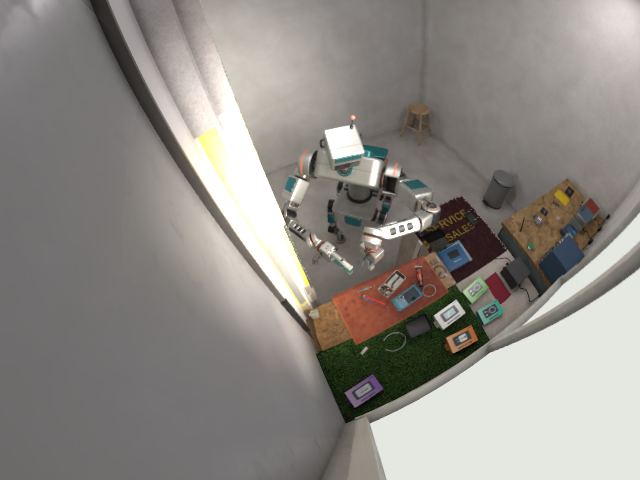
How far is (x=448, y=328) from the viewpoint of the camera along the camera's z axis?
106.4 centimetres

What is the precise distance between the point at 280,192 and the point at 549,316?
8.854ft

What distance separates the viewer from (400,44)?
2194 mm

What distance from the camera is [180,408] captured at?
0.428ft

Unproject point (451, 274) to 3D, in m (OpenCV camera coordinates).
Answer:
(0.729, 0.191, 1.260)

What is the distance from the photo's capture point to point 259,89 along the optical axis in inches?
85.57

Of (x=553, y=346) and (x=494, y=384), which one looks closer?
(x=553, y=346)

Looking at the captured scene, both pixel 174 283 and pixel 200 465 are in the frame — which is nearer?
pixel 200 465

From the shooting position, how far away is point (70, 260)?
3.58 inches

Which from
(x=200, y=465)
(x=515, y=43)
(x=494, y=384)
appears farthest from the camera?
(x=515, y=43)

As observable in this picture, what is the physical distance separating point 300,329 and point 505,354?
2.506 ft

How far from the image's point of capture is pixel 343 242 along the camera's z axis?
2295mm

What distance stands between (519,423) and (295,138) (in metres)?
3.032

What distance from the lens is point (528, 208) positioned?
1.288 meters

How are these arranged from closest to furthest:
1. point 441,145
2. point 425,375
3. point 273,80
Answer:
point 425,375, point 273,80, point 441,145

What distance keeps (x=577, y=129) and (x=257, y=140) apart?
10.324 ft

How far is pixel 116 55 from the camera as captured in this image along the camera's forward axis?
16.8 centimetres

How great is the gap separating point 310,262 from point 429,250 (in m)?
1.147

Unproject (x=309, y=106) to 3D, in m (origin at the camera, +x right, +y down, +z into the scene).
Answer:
(-0.117, -1.484, 2.534)

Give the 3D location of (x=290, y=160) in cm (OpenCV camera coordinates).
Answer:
(-36.8, -99.1, 302.4)

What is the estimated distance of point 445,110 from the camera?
2.593 m

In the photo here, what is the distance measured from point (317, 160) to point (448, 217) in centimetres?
89.9
